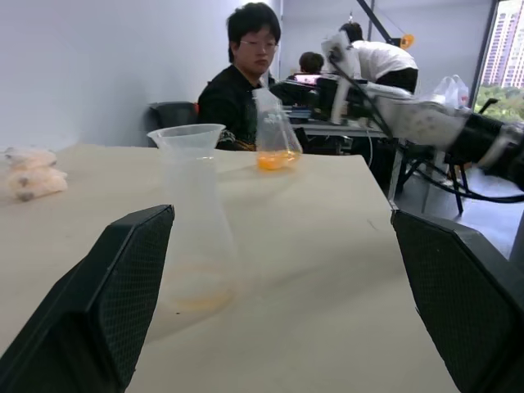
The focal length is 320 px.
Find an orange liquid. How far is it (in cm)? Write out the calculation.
Location: (270, 160)
Edge pixels: (257, 161), (295, 159)
Span in pixels = √((295 - 257)² + (161 - 159)²) = 38 px
Actual span ≈ 7.6 cm
Depth = focal length · actual span / span in pixels = 320 · 7.6 / 38 = 64.0 cm
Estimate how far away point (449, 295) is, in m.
0.07
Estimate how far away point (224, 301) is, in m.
0.27
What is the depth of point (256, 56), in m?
1.01
